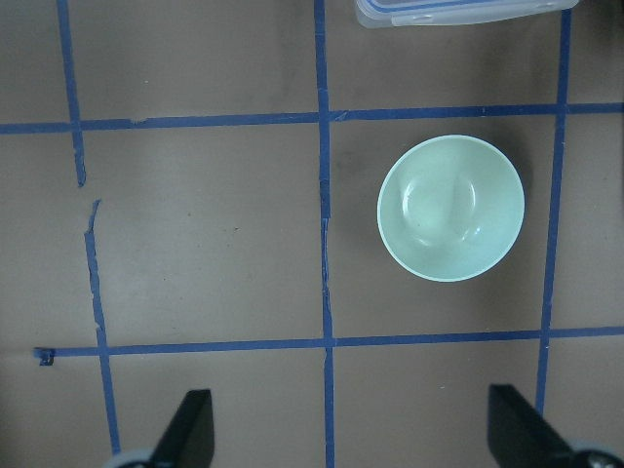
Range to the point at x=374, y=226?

about 47.2 centimeters

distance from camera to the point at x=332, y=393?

about 50.8 centimeters

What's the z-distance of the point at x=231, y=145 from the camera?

about 45.3 centimeters

